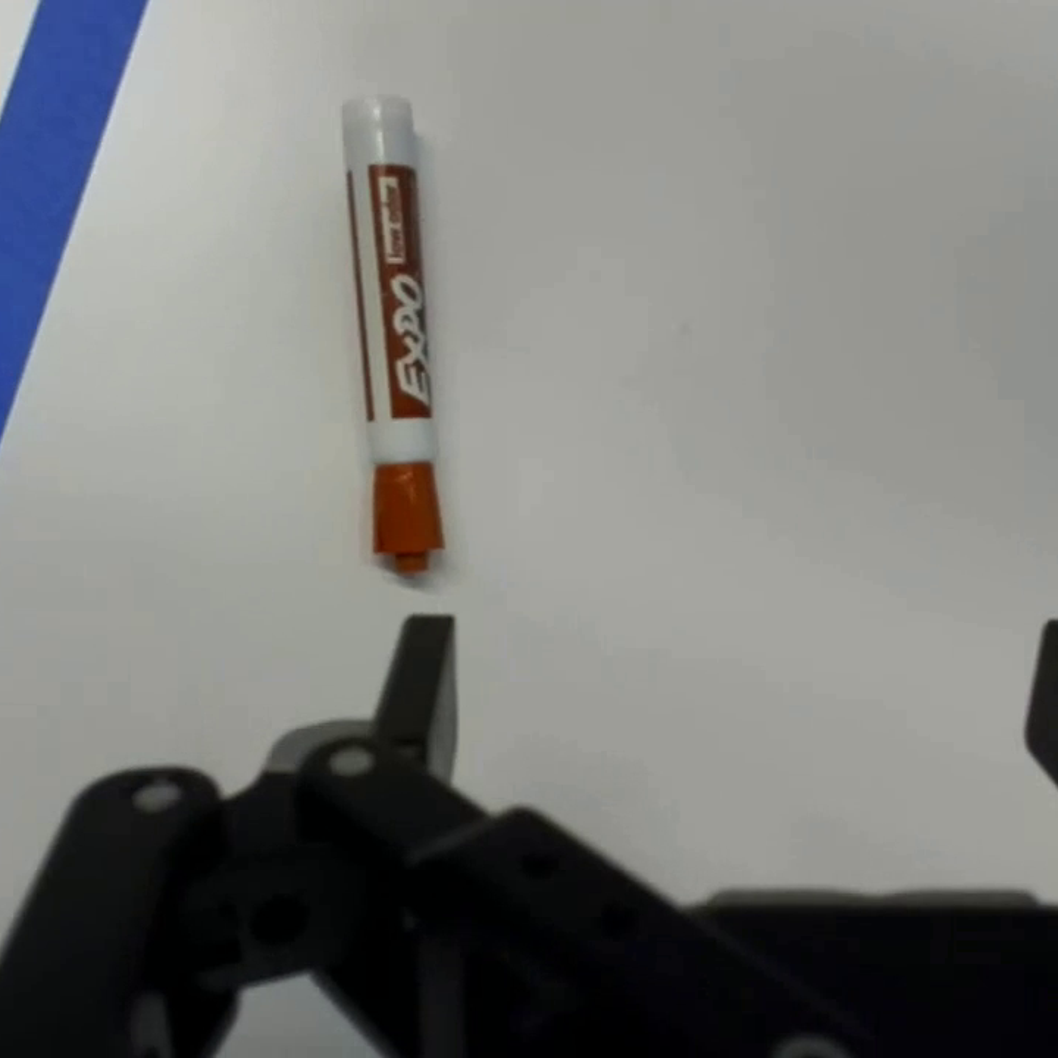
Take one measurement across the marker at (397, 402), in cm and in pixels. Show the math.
Actual span ≈ 12.5 cm
Edge pixels: (377, 97), (410, 580)
Apparent span = √((410 - 377)² + (580 - 97)²) = 484 px
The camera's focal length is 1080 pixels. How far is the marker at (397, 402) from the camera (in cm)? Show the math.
Depth = focal length × actual span / apparent span = 1080 × 12.5 / 484 = 27.9 cm
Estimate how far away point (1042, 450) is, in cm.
33.1
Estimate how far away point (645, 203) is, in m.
0.30
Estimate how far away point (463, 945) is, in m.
0.09
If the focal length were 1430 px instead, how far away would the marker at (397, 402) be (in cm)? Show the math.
Depth = focal length × actual span / apparent span = 1430 × 12.5 / 484 = 36.9 cm
